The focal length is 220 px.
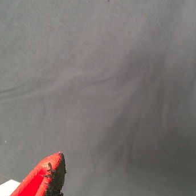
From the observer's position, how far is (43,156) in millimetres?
218

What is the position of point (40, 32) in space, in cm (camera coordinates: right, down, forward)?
(-4.5, -5.1, 17.9)

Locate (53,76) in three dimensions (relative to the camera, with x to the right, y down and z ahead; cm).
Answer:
(-3.7, -1.8, 19.0)

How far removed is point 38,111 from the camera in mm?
202

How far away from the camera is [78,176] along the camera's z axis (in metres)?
0.224

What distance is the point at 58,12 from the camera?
17.3 centimetres

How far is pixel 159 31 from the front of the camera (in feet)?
0.569

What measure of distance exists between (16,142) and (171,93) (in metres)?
0.152

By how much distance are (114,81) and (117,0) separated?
6.3cm

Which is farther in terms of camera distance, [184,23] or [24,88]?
[24,88]

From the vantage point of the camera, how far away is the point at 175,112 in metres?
0.195

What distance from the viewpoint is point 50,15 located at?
17.4 cm

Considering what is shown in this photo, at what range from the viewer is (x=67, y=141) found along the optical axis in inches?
8.31

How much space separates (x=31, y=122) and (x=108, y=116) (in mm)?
71

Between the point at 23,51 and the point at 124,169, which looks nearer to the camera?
the point at 23,51

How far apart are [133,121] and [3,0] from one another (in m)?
0.143

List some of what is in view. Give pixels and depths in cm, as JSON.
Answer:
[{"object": "mat", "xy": [114, 52], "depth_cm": 18.1}]

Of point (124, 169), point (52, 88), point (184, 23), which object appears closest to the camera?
point (184, 23)
